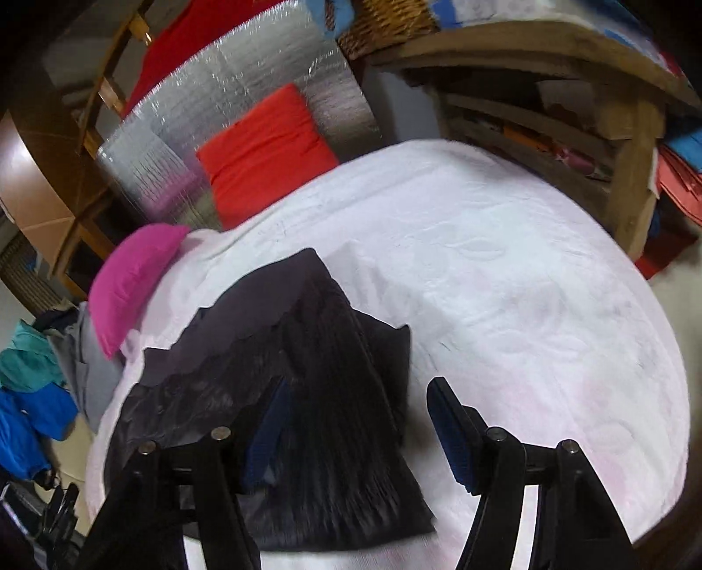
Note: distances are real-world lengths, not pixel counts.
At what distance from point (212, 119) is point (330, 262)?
2.549ft

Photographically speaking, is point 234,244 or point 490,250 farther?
point 234,244

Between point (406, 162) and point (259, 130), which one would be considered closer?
point (406, 162)

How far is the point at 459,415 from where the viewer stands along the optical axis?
0.086 m

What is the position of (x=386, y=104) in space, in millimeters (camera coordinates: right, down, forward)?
(108, -717, 741)

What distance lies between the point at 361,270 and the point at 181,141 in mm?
889

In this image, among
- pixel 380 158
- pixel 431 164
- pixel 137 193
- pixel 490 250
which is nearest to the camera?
pixel 490 250

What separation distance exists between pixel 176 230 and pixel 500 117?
0.877m

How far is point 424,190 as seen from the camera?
38.8cm

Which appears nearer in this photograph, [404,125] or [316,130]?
[316,130]

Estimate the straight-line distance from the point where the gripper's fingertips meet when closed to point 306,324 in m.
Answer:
0.128

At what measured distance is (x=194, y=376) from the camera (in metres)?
0.276

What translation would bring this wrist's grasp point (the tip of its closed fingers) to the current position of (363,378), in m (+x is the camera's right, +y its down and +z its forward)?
(0.004, 0.013, 0.058)

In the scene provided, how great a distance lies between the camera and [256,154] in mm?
666

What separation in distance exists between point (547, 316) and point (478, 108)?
0.712 metres

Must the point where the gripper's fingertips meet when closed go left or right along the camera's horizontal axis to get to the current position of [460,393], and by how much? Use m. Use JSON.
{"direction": "right", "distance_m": 0.087}

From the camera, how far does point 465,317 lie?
0.245 m

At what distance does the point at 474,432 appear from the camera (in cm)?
7.6

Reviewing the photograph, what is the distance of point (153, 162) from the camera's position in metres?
0.682

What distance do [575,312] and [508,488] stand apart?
0.228m

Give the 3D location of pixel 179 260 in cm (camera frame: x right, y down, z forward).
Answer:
(-45.9, -12.7, 58.7)

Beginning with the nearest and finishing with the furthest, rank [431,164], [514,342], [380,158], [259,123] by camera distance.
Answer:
1. [514,342]
2. [431,164]
3. [380,158]
4. [259,123]

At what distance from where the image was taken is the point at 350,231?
1.319 ft

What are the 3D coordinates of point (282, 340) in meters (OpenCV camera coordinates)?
(-0.069, 0.030, 0.247)

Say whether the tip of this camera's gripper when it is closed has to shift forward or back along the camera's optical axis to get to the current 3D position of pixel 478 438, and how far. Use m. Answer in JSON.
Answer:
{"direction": "back", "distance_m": 0.057}

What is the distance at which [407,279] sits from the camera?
30.3 cm

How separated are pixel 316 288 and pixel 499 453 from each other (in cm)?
23.8
